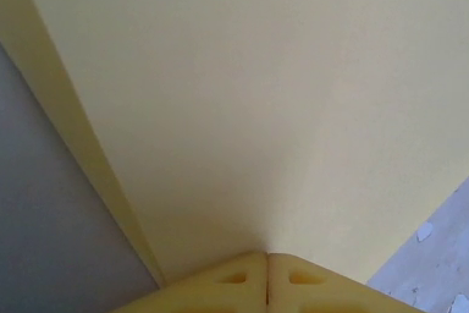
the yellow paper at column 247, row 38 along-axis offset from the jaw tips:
0.009 metres
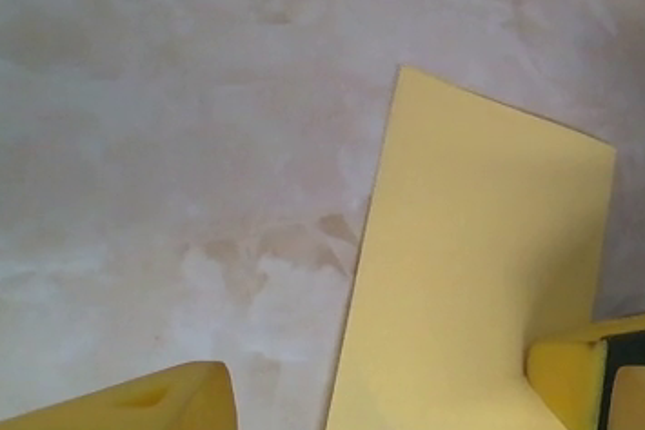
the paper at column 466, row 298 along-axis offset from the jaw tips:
0.129 metres
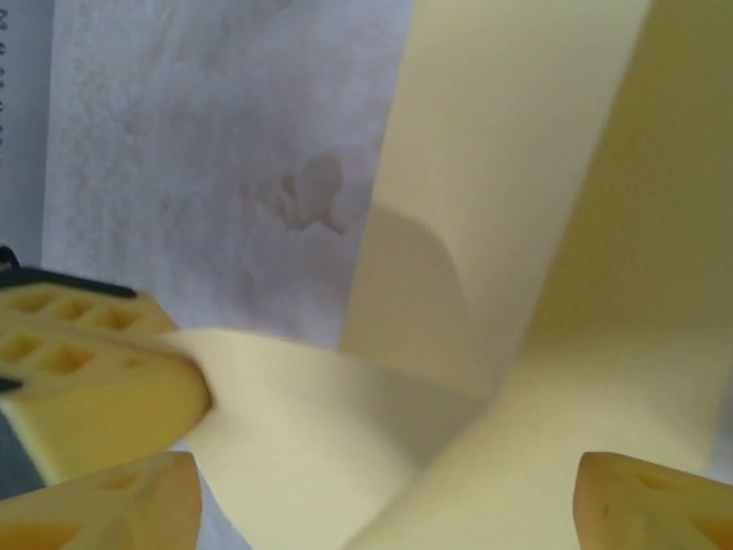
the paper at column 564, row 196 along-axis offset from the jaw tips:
0.051 metres
